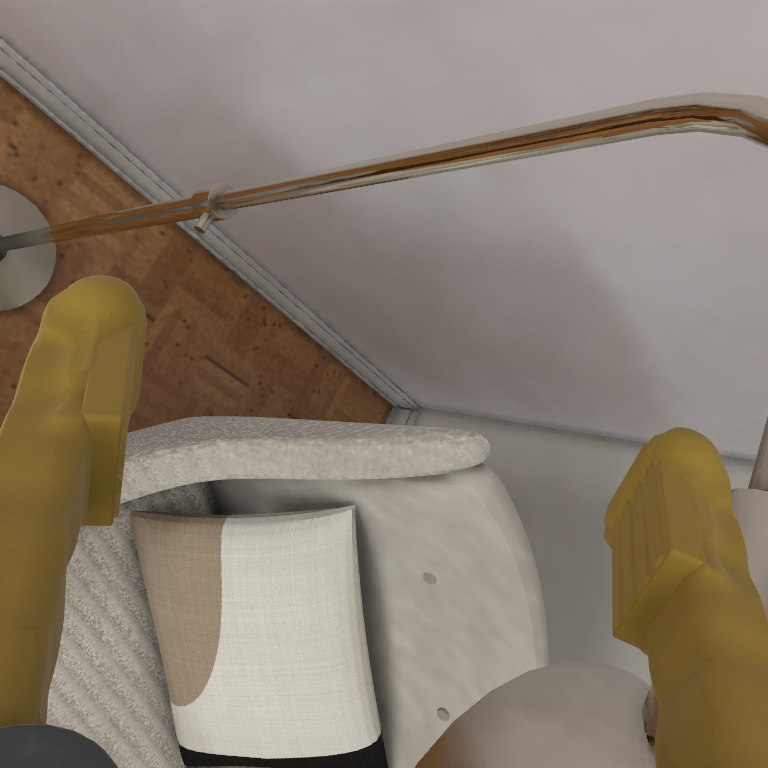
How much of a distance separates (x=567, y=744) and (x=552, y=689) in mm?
27

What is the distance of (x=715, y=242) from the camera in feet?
2.839

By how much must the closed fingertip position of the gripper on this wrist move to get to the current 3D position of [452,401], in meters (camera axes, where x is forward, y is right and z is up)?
(1.757, 0.197, -0.045)

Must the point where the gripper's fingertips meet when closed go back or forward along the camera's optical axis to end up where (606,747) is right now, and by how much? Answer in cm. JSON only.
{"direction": "forward", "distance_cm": 5.2}

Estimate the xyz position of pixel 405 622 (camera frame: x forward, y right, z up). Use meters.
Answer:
(1.026, 0.034, -0.375)

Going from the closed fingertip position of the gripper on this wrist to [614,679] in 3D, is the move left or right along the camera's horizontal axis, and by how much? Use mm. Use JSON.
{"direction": "right", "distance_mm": 77}

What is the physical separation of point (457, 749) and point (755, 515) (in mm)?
120

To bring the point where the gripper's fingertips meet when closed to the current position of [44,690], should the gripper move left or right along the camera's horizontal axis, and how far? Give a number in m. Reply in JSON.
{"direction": "left", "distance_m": 0.036}

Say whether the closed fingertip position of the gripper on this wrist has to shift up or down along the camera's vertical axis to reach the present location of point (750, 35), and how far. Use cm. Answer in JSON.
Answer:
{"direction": "up", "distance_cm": 33.0}

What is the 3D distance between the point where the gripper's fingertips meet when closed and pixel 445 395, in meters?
1.746

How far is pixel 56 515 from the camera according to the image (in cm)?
7.8

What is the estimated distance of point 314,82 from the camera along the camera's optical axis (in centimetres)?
92.3

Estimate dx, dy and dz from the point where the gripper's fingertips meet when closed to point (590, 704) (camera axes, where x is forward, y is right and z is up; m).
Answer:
(0.069, 0.063, -0.095)

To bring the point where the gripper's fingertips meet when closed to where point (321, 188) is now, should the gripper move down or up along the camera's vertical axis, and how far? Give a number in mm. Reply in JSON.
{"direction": "up", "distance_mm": 167}

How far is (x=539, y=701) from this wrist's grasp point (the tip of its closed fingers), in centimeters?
13.3

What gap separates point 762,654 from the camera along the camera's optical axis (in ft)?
0.298

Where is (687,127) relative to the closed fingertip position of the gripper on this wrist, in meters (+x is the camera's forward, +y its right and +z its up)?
(0.195, 0.152, 0.136)

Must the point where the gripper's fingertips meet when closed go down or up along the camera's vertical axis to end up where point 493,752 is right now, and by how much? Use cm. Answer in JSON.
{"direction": "down", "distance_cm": 10.7}

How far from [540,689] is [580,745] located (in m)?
0.030

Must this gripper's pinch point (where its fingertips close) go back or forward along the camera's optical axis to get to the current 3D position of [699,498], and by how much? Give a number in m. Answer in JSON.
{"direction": "back", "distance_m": 0.018}
